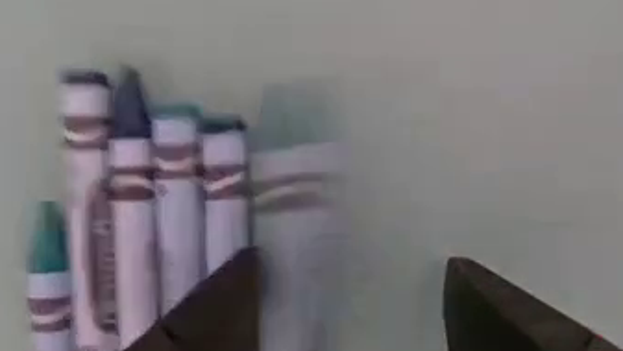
- Tell me if the surface at (45, 241) is beyond 8cm from the camera.
= Yes
- The surface at (185, 202) — depth? In cm, please. Digits only.
= 10.6
- distance the surface at (294, 279) and the surface at (178, 137)
In cm, please. Digits only.
= 3.3
- What's the depth of the surface at (429, 346) in this frame? In cm, please. Digits only.
= 11.1
- How far is the surface at (185, 202) away from the surface at (45, 241)? In cm, please. Digits only.
= 2.8
- What distance separates the surface at (178, 137) from the camera? In cm, please. Digits only.
= 10.6
- What's the camera depth reading for the surface at (232, 205)? In cm, please. Digits only.
= 10.5
- What's the distance from my viewpoint to the surface at (294, 279)? In cm, please. Digits only.
= 10.8
